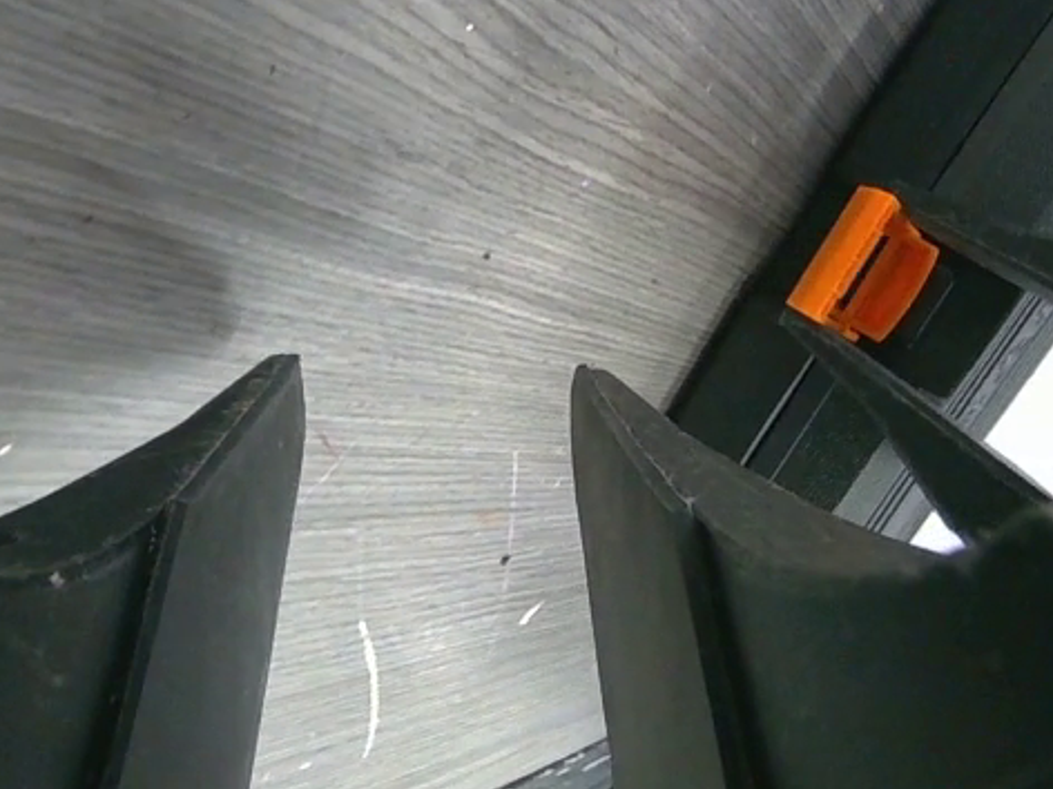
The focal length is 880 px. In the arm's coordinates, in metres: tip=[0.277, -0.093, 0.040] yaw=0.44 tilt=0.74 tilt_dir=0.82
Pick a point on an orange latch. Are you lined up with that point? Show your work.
Orange latch: at (864, 277)
Where the gripper would land if lowered straight down: (339, 296)
Error right in the picture: about 0.140 m
Error up in the picture: about -0.036 m, ignoring height (the point only appears above the landing spot because of the viewpoint)
Picture right, in the arm's axes = (cos(yaw), sin(yaw)) = (cos(0.44), sin(0.44)) = (0.905, 0.426)
Picture up, in the arm's axes = (-sin(yaw), cos(yaw)) = (-0.426, 0.905)
Move = error right * picture right + error up * picture up = 0.140 * (0.905, 0.426) + (-0.036) * (-0.426, 0.905) = (0.142, 0.027) m
Target = tip + move = (0.277, -0.093) + (0.142, 0.027) = (0.419, -0.066) m
Length of the move = sqrt(0.142^2 + 0.027^2) = 0.145 m
Lined up (within 0.02 m)? 0.145 >= 0.02, so no
